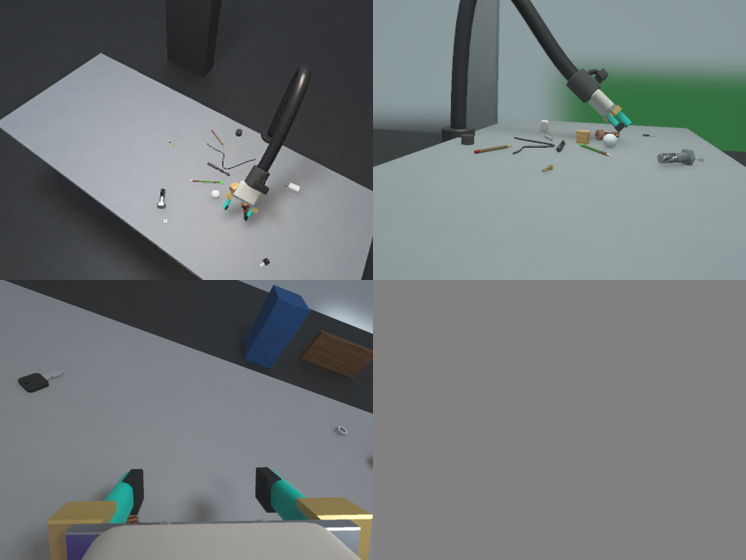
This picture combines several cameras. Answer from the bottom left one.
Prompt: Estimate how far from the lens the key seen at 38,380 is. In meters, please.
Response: Approx. 0.201 meters

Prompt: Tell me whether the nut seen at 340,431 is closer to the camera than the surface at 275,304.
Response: Yes

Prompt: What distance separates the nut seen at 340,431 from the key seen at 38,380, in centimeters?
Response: Approx. 37.3 centimeters

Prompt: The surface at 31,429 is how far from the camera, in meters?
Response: Approx. 0.171 meters

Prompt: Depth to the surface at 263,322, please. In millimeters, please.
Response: Approx. 1638 millimeters

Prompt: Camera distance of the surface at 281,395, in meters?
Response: Approx. 0.311 meters

